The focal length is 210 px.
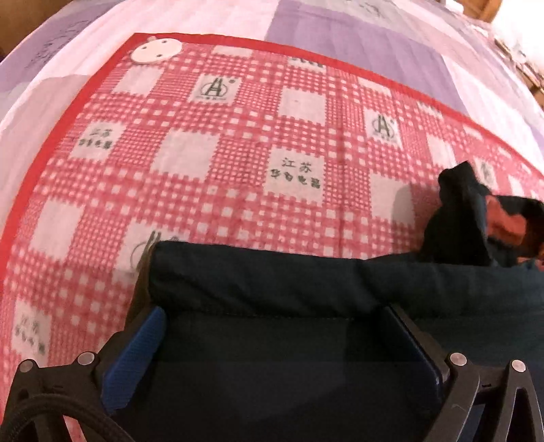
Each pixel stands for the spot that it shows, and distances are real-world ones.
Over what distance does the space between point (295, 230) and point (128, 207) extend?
0.310ft

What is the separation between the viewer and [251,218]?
0.112m

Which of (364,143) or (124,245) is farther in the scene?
(364,143)

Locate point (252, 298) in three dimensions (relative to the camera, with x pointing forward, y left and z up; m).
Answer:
(0.091, 0.008, -0.034)

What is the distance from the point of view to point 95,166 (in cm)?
10.2

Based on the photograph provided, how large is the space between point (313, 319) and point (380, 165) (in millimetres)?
111

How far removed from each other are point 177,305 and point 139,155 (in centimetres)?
9.1

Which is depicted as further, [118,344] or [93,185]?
[93,185]

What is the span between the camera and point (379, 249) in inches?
4.67

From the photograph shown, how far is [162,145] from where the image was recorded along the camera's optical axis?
11.5 cm

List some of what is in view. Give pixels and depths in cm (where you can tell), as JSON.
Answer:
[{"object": "white round controller", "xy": [156, 51]}, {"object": "red-and-white checked blanket", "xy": [237, 153], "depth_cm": 12.1}, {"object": "dark navy padded jacket", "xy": [272, 282], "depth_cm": 9.2}]

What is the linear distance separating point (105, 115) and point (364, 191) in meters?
0.192

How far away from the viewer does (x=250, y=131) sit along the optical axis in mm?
127

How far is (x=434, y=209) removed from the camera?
0.136 metres

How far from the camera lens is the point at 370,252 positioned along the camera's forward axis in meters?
0.117

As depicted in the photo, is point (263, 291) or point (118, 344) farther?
point (263, 291)

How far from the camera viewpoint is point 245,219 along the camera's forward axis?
4.39 inches

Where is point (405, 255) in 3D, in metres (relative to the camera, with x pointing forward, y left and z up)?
(0.119, -0.086, -0.021)
